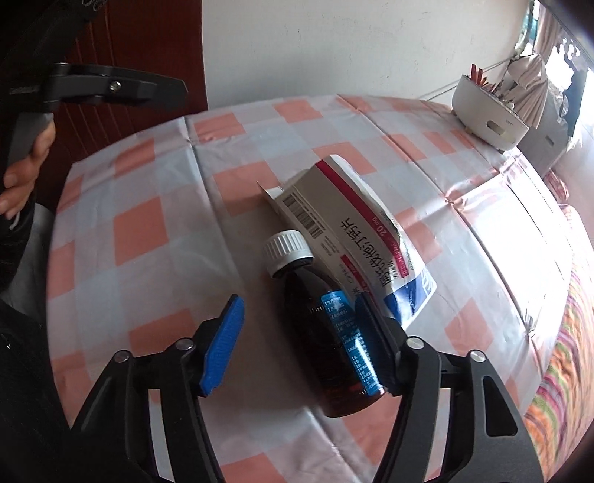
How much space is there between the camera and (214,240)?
0.18m

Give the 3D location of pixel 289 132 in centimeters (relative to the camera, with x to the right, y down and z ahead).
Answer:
(-1.1, -14.0, 26.3)

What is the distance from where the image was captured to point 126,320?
13.4 cm

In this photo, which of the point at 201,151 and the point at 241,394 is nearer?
the point at 241,394

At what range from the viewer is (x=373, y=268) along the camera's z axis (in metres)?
0.13

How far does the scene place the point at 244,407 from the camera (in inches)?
4.72

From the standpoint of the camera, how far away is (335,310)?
0.12 metres

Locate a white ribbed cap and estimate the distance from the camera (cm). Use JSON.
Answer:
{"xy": [288, 253], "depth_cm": 14.0}

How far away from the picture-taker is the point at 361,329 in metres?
0.10

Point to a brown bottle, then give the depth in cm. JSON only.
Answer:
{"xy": [327, 334], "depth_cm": 11.5}

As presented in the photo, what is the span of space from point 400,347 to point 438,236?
181mm

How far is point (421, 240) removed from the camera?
20.4 cm

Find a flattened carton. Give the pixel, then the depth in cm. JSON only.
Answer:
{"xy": [356, 238], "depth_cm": 14.2}

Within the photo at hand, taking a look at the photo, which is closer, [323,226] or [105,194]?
[323,226]

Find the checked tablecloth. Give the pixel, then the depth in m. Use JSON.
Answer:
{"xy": [149, 230], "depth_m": 0.174}

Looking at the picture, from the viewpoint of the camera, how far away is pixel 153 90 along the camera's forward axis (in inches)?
2.90

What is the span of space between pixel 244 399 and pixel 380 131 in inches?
14.00

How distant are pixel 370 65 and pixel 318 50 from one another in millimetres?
180

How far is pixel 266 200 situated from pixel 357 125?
19.6 centimetres

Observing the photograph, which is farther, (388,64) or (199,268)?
(388,64)

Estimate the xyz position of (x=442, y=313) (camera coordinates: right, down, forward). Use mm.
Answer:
(129, 62, 168)
